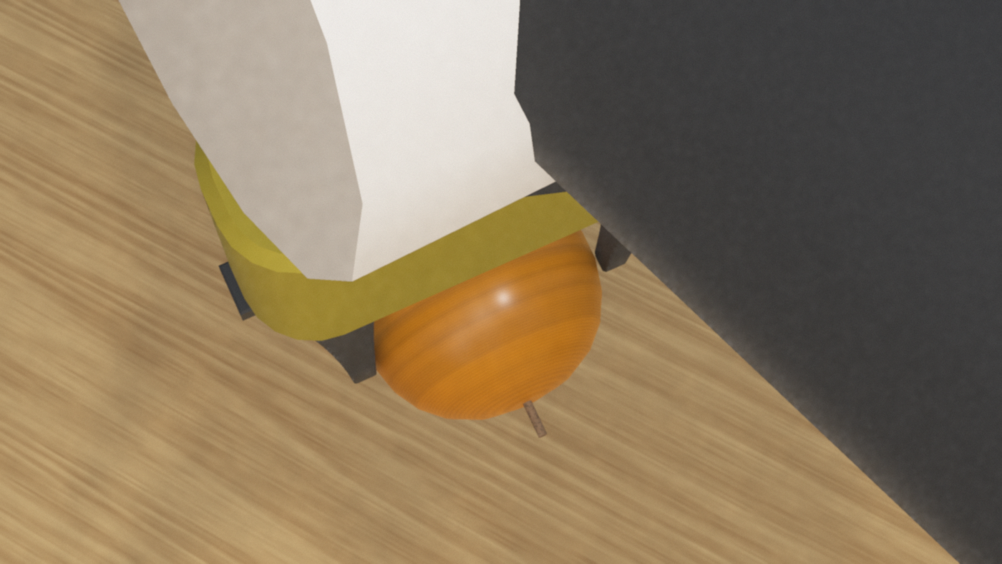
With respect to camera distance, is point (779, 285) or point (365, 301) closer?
point (779, 285)

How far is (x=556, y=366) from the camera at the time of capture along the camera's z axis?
1.756ft

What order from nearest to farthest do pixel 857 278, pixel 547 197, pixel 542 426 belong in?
1. pixel 857 278
2. pixel 547 197
3. pixel 542 426

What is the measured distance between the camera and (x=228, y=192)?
0.362 metres

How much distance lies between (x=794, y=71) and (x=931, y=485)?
0.041m

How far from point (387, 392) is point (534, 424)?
184 millimetres

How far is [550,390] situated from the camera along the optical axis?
1.798 feet

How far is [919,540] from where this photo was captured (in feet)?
2.257

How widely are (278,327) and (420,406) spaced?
0.140 metres

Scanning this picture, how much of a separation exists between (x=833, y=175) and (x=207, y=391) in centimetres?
55.6

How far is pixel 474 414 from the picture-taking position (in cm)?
54.2

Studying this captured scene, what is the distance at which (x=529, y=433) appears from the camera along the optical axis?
2.334ft

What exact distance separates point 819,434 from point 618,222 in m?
0.503

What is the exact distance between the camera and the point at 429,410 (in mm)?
545

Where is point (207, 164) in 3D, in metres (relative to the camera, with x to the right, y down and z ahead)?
(-0.053, -0.021, 0.364)

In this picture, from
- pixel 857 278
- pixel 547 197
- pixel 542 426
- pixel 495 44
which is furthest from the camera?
pixel 542 426

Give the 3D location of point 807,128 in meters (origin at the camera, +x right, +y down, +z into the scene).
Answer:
(0.028, -0.014, 0.185)

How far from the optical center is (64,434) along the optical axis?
71.1cm

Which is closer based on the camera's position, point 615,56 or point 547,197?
point 615,56

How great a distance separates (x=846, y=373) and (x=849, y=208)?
0.017 meters

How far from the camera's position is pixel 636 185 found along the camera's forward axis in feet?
0.681

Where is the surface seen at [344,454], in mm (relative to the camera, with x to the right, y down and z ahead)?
(-55, 61, 707)
